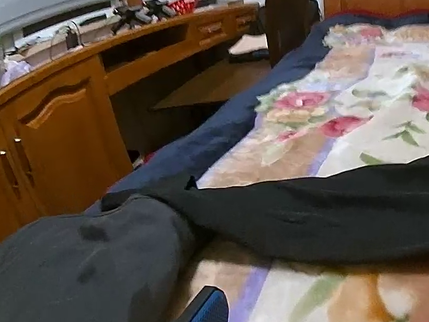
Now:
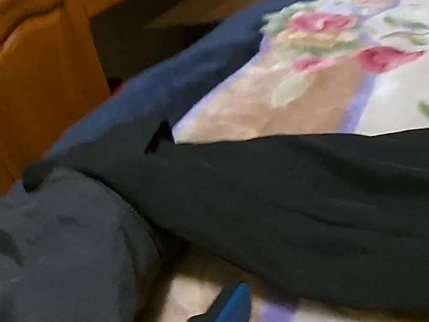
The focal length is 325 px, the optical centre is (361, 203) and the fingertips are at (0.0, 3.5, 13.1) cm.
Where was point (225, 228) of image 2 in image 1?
[232, 226]
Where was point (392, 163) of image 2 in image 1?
[331, 190]
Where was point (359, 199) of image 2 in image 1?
[310, 210]
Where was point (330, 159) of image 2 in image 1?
[295, 191]
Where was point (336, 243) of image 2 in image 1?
[294, 232]
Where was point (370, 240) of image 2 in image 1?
[313, 230]
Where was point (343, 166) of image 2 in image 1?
[302, 194]
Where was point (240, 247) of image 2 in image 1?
[240, 235]
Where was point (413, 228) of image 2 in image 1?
[339, 222]
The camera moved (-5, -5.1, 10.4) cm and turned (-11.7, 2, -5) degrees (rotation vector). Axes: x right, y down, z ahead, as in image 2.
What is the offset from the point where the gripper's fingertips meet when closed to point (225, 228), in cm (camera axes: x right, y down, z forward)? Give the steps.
In image 1: (232, 226)
Lens distortion: large, but it has little effect on this depth
Without the rotation = (232, 226) rotated by (11.7, -2, 5) degrees = (219, 147)
Shift in y = 147 - 228 = -81 px
Pixels from centre = 147 - 203 = -56 px
Depth = (focal length × move down - pixels from centre × move ahead) / shift = (325 × (-5.1) - (-56) × 10.4) / (-81) = (-1657.5 - (-582.4)) / (-81) = -1075.1 / (-81) = 13.3 cm
Right of the camera ≈ -5.9 cm
Down from the camera ≈ 1.1 cm
Offset = (right, down, depth) - fingertips = (-5.9, 1.1, 13.3) - (0.0, 3.5, 13.1) = (-5.9, -2.4, 0.2) cm
If I closed now, would that point be between the fingertips? no
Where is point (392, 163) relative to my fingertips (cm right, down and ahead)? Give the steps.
In image 1: (331, 190)
Lens distortion: small
Without the rotation = (331, 190) rotated by (11.7, -2, 5) degrees = (323, 119)
Shift in x = 323 - 392 = -69 px
Pixels from centre = 323 - 361 = -38 px
Depth = (focal length × move right - pixels from centre × move ahead) / shift = (325 × (-5) - (-38) × 10.4) / (-69) = (-1625 - (-395.2)) / (-69) = -1229.8 / (-69) = 17.8 cm
Right of the camera = (x - centre x) × depth / focal length = (392 - 361) × 17.8 / 325 = 1.7 cm
Down from the camera = (y - centre y) × depth / focal length = (163 - 203) × 17.8 / 325 = -2.2 cm
Offset = (right, down, depth) - fingertips = (1.7, -2.2, 17.8) - (0.0, 3.5, 13.1) = (1.7, -5.7, 4.7) cm
If I closed now, would that point be between the fingertips? no
